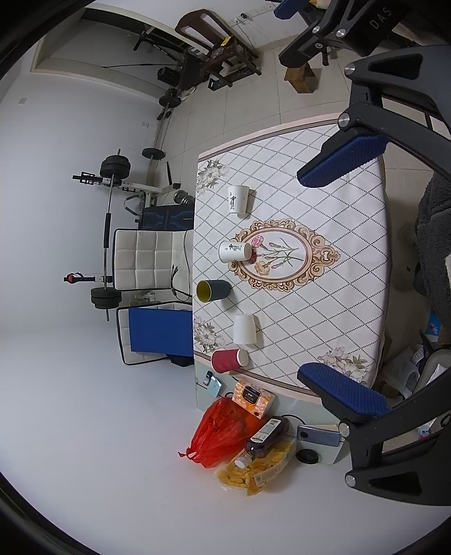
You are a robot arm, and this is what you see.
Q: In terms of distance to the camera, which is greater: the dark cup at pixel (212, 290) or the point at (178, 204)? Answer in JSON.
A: {"answer": "point at (178, 204)"}
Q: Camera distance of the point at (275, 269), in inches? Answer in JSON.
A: {"answer_in": 24.2}
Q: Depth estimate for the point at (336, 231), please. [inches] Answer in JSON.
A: {"answer_in": 19.5}
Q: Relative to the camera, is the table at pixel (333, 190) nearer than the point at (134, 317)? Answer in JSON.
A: {"answer": true}
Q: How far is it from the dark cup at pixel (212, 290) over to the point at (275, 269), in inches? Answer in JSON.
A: {"answer_in": 8.0}
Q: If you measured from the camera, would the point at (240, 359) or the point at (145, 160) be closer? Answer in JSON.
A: {"answer": "point at (240, 359)"}
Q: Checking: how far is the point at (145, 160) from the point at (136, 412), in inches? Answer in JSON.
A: {"answer_in": 103.2}
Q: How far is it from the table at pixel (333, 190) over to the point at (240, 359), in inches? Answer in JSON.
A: {"answer_in": 22.6}
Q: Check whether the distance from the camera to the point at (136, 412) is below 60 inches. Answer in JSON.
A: {"answer": true}
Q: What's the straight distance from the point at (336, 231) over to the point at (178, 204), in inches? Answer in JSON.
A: {"answer_in": 69.0}
